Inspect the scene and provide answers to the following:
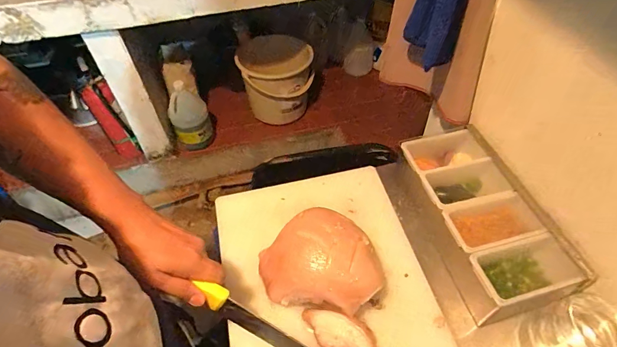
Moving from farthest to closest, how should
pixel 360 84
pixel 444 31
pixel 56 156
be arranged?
pixel 360 84
pixel 444 31
pixel 56 156

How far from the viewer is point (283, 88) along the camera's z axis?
140.7 centimetres

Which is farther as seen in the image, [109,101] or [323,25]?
[323,25]

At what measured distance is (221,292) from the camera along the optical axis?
0.428 m

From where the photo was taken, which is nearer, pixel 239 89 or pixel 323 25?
pixel 323 25

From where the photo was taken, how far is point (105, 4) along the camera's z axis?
0.972 m

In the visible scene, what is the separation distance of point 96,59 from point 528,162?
46.96 inches

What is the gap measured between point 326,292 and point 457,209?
0.239 meters

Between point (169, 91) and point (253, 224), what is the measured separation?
95.9 centimetres

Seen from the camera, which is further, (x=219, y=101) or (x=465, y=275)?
(x=219, y=101)

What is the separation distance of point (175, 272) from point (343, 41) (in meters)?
1.472

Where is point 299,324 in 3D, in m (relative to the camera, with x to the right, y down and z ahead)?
(-0.012, 0.216, 0.508)

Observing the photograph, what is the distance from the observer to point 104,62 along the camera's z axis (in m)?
1.102

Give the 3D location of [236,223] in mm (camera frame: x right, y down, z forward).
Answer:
(-120, 84, 602)

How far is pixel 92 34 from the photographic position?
102.9cm

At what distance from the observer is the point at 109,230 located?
38.7 cm

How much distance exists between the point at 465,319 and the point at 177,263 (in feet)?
1.366

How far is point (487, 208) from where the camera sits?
55.1 centimetres

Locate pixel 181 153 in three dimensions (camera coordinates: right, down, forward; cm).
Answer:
(-50.0, -7.8, 141.5)

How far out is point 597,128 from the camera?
62.5cm

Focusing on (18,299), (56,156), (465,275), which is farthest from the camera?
(465,275)

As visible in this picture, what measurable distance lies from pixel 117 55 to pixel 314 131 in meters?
0.761

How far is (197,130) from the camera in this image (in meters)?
1.404
